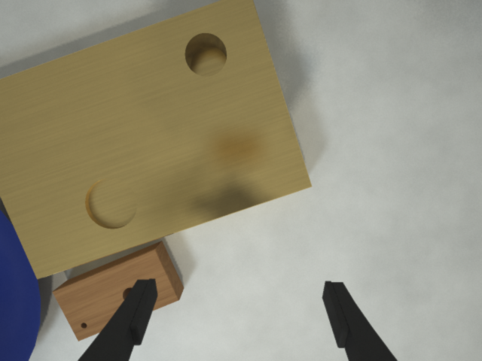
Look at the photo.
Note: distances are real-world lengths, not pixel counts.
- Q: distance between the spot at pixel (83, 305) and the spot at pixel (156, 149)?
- 4.9 inches
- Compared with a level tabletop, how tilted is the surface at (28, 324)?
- 22 deg
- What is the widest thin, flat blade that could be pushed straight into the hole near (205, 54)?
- 1.0 inches
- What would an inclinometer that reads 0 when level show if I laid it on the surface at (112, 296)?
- 0 deg
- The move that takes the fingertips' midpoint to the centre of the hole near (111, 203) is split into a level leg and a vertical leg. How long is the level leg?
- 3.4 inches
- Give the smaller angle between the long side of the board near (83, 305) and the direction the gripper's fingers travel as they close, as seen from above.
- 24 deg
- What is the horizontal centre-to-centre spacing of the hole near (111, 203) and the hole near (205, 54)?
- 4.6 inches
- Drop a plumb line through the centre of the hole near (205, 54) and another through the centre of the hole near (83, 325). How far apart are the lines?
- 8.2 inches
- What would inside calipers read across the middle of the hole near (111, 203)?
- 1.4 inches
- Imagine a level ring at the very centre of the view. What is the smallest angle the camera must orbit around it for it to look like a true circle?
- 6 deg
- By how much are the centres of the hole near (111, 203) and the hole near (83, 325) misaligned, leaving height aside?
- 3.7 inches
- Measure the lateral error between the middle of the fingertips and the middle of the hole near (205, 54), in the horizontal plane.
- 4.5 inches
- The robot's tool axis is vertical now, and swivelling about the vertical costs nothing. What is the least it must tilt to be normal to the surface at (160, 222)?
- 0 deg
